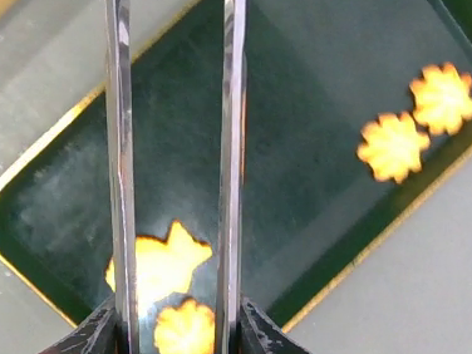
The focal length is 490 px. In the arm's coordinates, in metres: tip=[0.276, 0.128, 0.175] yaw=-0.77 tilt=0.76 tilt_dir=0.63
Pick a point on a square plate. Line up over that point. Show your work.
Square plate: at (358, 9)
Spot straight below the gripper: (141, 239)
Offset right in the picture ≈ 0.134 m
Offset up in the picture ≈ 0.141 m
Picture right, in the arm's axes = (cos(yaw), sin(yaw)) = (cos(-0.77), sin(-0.77)) = (0.718, -0.696)
Picture up, in the arm's axes = (-sin(yaw), cos(yaw)) = (0.696, 0.718)
Move = offset right · picture right + offset up · picture up = 0.134 · (0.718, -0.696) + 0.141 · (0.696, 0.718) = (0.194, 0.008) m
Target = tip + move = (0.276, 0.128) + (0.194, 0.008) = (0.470, 0.136) m
Distance to move = √(0.194² + 0.008²) = 0.194 m
Lined up to begin with (within 0.02 m)? 0.194 ≥ 0.02, so no
